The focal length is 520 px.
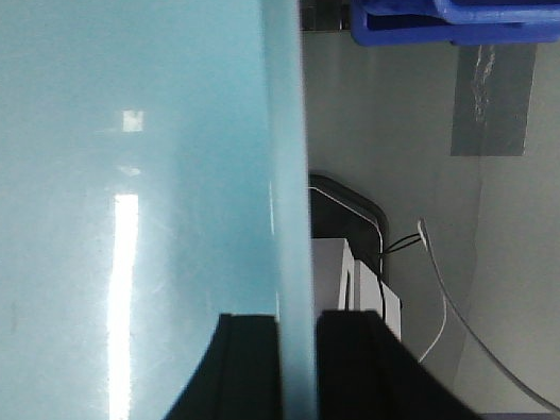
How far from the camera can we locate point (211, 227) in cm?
17.9

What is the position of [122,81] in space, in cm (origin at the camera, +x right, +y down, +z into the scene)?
(-5.4, -4.4, 17.9)

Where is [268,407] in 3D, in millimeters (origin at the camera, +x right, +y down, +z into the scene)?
(-2, 31, 82)

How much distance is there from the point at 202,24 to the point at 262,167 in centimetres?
5.2

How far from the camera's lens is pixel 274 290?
0.18 metres

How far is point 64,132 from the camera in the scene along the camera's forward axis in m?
0.18

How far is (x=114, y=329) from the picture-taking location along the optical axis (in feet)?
0.63

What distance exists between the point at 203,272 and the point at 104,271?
1.44 inches

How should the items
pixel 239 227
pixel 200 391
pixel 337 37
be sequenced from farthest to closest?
pixel 337 37 → pixel 239 227 → pixel 200 391

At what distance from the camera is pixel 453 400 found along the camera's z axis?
80mm

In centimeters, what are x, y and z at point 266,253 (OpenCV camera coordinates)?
(-0.5, 1.5, 18.0)

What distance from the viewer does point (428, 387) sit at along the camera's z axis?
0.08 meters

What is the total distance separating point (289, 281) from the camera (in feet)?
0.33

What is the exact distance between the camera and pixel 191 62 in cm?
17.5

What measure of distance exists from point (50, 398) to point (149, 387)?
0.04 m

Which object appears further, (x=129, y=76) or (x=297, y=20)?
(x=129, y=76)

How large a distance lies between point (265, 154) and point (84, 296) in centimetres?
8.4

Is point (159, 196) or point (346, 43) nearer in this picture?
point (159, 196)

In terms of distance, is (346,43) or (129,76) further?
(346,43)

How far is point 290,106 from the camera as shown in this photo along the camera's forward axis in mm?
100

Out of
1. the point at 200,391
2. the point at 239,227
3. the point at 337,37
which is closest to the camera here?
the point at 200,391

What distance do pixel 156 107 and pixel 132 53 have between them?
0.02m

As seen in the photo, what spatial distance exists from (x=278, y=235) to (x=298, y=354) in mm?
23
